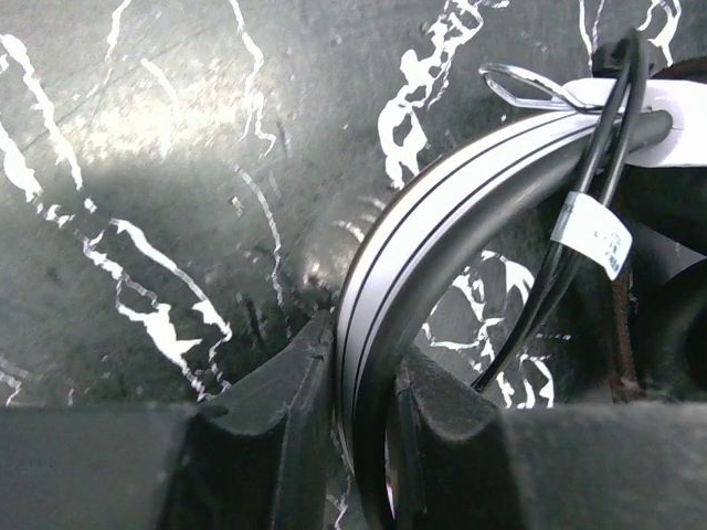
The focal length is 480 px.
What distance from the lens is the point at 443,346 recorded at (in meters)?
0.171

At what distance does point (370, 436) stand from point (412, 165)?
88 mm

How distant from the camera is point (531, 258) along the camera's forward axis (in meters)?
0.182

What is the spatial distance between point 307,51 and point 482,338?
0.115m

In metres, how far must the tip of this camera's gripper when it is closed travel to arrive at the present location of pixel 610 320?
0.091

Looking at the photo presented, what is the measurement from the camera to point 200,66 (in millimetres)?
127

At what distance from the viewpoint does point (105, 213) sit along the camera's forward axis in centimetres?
12.3

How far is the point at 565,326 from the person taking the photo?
0.638ft

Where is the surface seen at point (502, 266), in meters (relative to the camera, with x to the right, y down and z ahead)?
(0.055, 0.001, 0.177)

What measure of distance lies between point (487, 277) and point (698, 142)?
3.38 inches

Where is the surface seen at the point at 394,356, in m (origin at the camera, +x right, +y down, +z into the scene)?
(0.009, 0.019, 0.099)

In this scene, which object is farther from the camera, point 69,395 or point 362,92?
point 362,92

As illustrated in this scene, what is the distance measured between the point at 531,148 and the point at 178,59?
9.1cm

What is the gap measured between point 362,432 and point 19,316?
0.292ft

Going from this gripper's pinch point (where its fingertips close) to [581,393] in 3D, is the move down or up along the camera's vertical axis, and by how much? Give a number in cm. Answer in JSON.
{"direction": "down", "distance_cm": 3.7}

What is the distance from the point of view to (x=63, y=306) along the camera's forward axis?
0.122 meters

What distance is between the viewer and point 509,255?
17.8cm

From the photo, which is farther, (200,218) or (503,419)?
(200,218)

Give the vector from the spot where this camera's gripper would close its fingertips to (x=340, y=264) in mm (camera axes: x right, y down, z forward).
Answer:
(-5, -19, 2)

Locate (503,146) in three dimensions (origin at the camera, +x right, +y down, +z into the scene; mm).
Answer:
(33, -26, 105)

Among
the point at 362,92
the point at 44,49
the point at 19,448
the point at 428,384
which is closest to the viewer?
the point at 19,448

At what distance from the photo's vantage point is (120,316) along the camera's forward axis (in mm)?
128

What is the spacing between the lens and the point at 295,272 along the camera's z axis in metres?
0.145

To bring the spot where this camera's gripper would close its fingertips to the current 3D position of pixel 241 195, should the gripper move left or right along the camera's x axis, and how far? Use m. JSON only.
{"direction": "left", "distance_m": 0.033}

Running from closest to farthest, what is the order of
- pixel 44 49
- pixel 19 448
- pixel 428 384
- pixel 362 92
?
pixel 19 448, pixel 428 384, pixel 44 49, pixel 362 92

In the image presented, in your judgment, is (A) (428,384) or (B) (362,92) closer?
(A) (428,384)

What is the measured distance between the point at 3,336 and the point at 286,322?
0.071m
